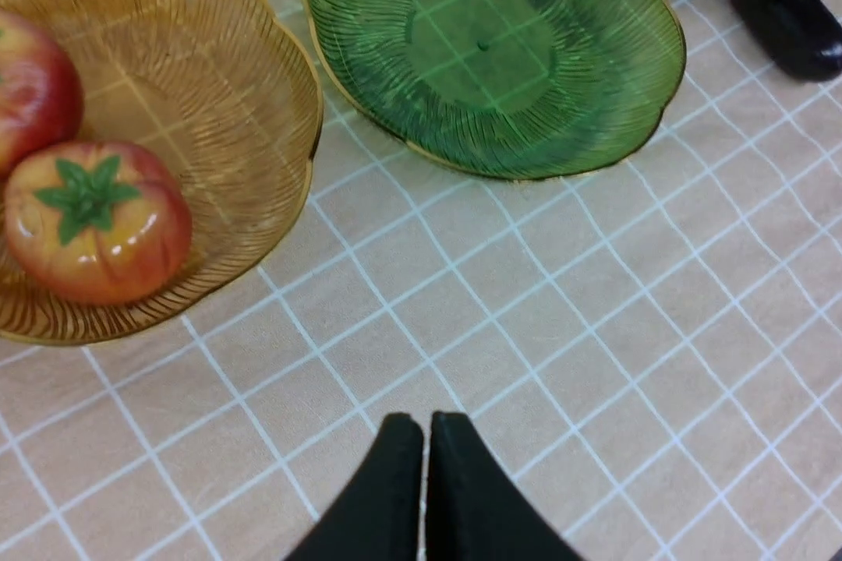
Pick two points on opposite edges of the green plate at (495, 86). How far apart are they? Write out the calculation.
Physical span ≈ 21.2 cm
Opposite edges: (339, 89), (676, 89)
Span in the image = 676 - 339 = 337 px
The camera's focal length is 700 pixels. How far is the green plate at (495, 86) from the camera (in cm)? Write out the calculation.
Distance = focal length · physical span / span in the image = 700 · 21.2 / 337 = 44.0 cm
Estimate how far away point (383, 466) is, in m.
0.10
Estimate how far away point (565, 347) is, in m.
0.41
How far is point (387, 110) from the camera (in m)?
0.43
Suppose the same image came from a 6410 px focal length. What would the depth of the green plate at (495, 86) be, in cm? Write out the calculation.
Distance = focal length · physical span / span in the image = 6410 · 21.2 / 337 = 403.2 cm
